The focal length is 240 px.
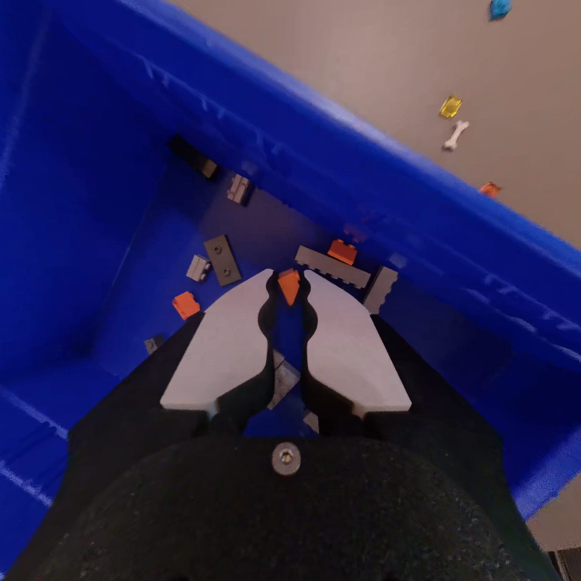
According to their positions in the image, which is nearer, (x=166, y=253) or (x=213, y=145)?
(x=213, y=145)

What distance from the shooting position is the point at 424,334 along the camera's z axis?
16.2 centimetres

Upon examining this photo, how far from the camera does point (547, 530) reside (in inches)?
6.76

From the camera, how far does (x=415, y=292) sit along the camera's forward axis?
0.16 metres

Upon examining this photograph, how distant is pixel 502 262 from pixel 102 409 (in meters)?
0.11

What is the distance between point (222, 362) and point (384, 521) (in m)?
0.05

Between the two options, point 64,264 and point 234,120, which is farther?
point 64,264

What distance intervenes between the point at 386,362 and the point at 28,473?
189 mm

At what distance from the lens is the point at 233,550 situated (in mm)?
38

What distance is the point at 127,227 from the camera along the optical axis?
0.548 feet

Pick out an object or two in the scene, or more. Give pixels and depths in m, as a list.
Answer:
- grey table [440, 47]: 0.140 m
- blue bin [94, 157]: 0.125 m

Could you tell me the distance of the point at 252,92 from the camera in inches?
2.53

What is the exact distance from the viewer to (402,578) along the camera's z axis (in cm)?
3.6

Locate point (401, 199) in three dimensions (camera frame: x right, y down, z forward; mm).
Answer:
(32, -26, 71)

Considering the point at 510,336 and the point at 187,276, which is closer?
the point at 510,336

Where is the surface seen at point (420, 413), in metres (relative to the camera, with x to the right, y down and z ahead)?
(0.033, 0.031, 0.062)

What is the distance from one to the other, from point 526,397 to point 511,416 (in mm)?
14

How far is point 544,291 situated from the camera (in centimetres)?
7.1
